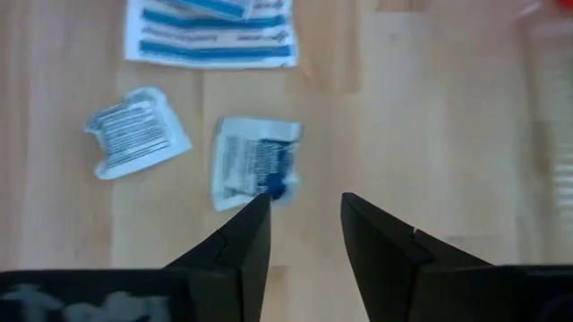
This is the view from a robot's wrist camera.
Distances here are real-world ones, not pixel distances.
- Please compute the straight-line distance between the point at (262, 242) and the point at (61, 191).
- 12.6cm
- What distance separates the point at (531, 69) from the camera?
- 17.0cm
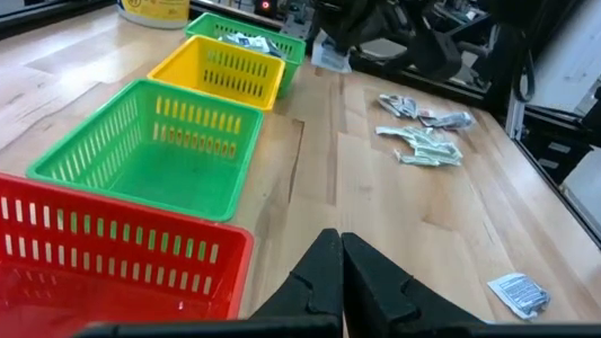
- Please compute the straight-line distance between the point at (350, 213) and the point at (334, 243).
- 29.8cm
- What distance separates the point at (334, 243) from the camera?
- 9.5cm
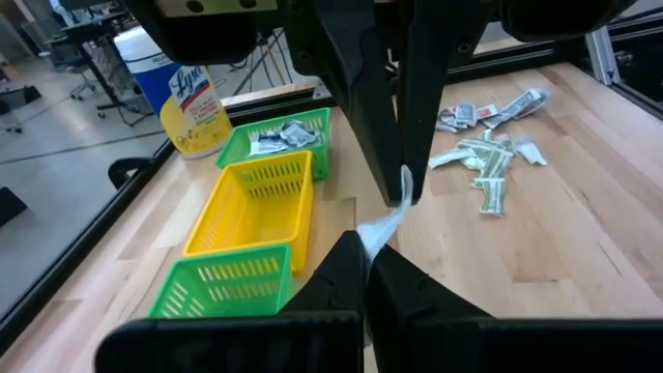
- Please compute the straight-line distance between the point at (463, 57) and the point at (400, 238).
- 23.4cm
- What distance separates the point at (383, 163) from the camera?
- 9.9cm
